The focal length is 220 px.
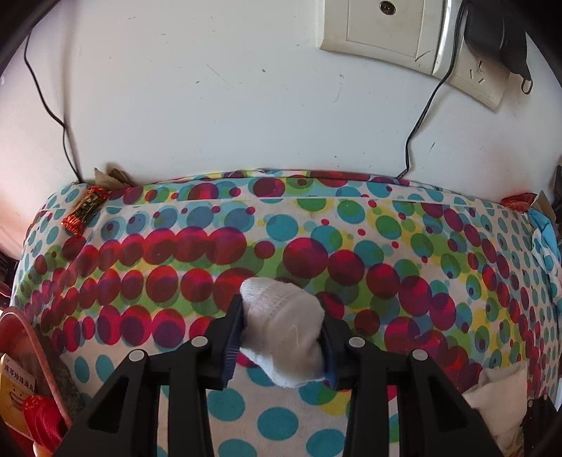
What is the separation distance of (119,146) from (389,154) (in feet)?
0.85

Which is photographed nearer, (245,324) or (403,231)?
(245,324)

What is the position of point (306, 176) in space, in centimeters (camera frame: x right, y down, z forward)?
(2.6, -6.0, 18.7)

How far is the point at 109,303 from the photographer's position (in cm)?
13.2

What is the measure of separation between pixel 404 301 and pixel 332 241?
7.0 cm

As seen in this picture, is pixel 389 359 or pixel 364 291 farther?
pixel 364 291

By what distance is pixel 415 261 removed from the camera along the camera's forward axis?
145mm

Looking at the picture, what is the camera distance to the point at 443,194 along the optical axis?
0.18 m

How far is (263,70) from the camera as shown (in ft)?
0.37

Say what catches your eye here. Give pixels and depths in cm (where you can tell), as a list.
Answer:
- red wrapped packet (84, 208)
- dotted cloth (175, 246): 15.8 cm
- white sock (281, 327): 9.0 cm

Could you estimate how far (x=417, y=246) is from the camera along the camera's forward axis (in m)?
0.15

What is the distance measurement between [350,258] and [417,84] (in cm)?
14.6

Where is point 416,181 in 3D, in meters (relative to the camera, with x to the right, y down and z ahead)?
(0.147, -0.065, 0.187)

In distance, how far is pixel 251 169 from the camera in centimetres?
19.5

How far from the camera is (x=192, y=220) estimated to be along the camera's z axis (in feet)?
0.56

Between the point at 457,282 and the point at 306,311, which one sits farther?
the point at 457,282

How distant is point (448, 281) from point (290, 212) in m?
0.15

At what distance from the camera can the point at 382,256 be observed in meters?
0.15
